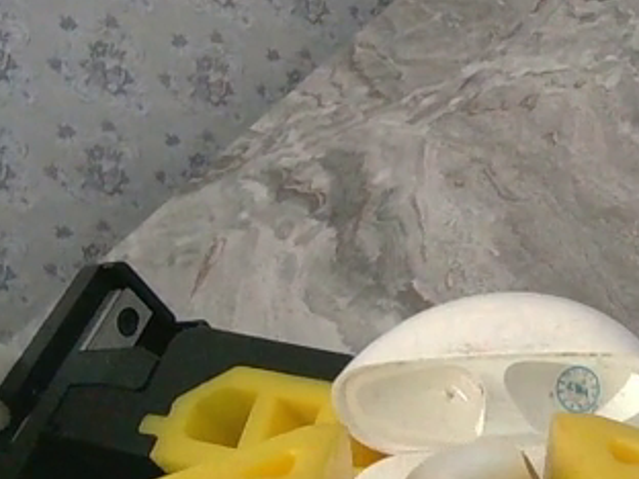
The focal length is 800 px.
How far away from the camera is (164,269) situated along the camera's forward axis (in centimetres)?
60.7

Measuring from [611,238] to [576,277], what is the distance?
0.092ft

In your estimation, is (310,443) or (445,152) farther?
(445,152)

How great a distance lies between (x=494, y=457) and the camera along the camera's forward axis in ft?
0.301

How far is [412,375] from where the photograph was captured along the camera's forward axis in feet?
0.364

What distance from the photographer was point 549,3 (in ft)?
1.851

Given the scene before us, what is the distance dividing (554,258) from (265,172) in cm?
27.5

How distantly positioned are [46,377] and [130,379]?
0.028 m

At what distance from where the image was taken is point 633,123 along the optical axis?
437mm

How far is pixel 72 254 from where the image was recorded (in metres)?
0.715

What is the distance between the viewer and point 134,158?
2.317 feet

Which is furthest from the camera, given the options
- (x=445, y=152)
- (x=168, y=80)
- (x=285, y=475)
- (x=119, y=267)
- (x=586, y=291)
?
(x=168, y=80)

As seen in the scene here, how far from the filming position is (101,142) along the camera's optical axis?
68.8cm

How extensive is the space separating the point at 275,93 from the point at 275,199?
0.612ft

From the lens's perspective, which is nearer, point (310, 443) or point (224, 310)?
point (310, 443)

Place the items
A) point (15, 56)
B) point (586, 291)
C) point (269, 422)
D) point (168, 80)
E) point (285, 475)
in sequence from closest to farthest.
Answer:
point (285, 475)
point (269, 422)
point (586, 291)
point (15, 56)
point (168, 80)

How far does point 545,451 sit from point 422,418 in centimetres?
1.8

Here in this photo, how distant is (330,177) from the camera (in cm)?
57.0

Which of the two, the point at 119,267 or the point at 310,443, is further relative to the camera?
the point at 119,267

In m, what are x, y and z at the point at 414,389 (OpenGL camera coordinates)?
(0.013, -0.021, -0.112)

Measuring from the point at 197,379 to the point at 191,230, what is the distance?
483 mm

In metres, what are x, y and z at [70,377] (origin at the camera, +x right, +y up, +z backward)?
(-0.044, -0.024, -0.154)

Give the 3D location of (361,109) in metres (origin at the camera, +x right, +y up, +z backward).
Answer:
(0.032, 0.099, -0.607)
